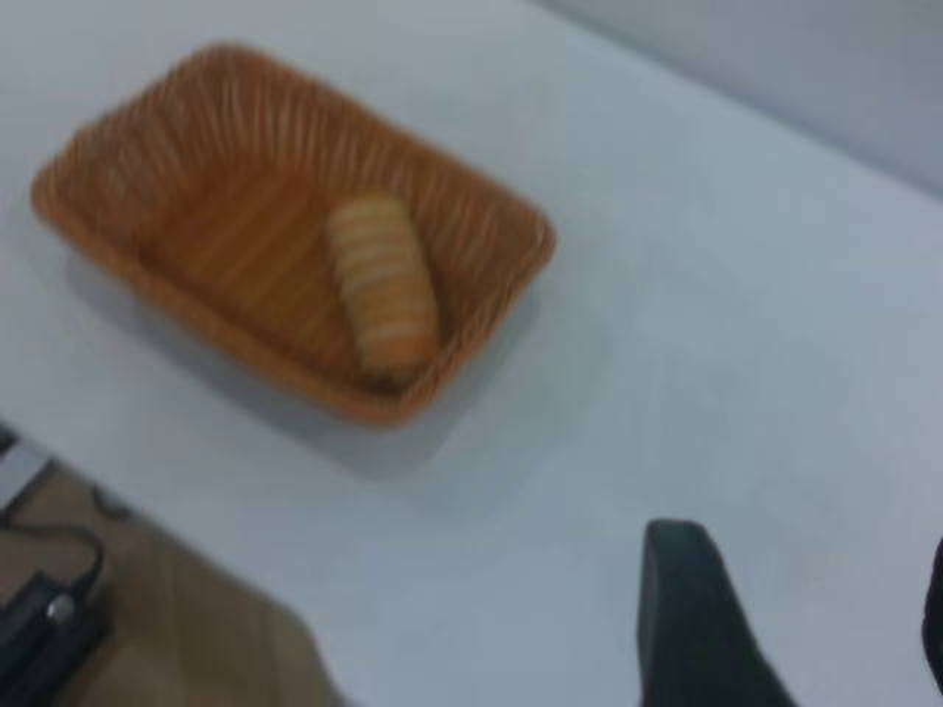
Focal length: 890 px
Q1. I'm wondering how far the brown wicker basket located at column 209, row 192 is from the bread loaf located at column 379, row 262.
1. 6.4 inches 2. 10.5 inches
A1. 1

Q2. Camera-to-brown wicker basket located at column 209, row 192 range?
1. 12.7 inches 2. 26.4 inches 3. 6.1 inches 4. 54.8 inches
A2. 2

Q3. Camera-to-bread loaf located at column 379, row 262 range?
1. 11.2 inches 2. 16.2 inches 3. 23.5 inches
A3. 3

